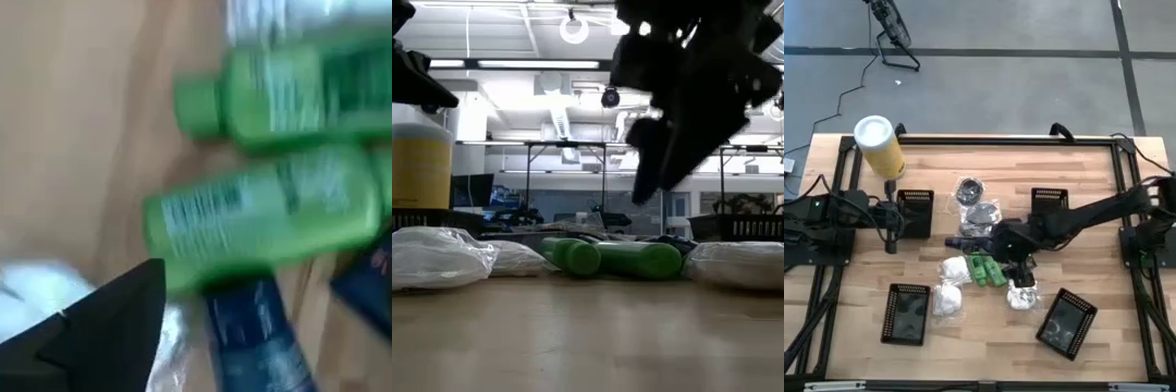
What's the distance between the dark blue tube @ (261, 355) and the point at (85, 211)? Give it in inches. Tell me briefly.
Answer:
It comes to 3.6 inches.
Give me the range from the camera to the dark blue tube @ (261, 355). Give it in inches. Tell me briefly.
Answer:
I'd estimate 5.4 inches.
Which one is deeper in the image, the point at (219, 13) or the point at (220, 216)? Tell me briefly.
Answer:
The point at (219, 13), it's more distant.
In this picture, how far from the camera is the point at (225, 375)? Give it in inches. Tell me briefly.
Answer:
5.6 inches.
So how far away from us is the point at (122, 310) in this picture? Give it in inches. Tell me briefly.
Answer:
3.1 inches, roughly.
what is distance between the point at (321, 55) and the point at (219, 13)
Give it in inches. Tell me briefly.
Answer:
Estimated: 2.3 inches.
Along the viewing direction, how far away is the point at (337, 219)? Give it in inches. Tell me briefly.
Answer:
Roughly 5.5 inches.
At what distance from the camera does the point at (321, 55) appear? Give it in inches. Tell me briefly.
Answer:
The depth is 5.7 inches.
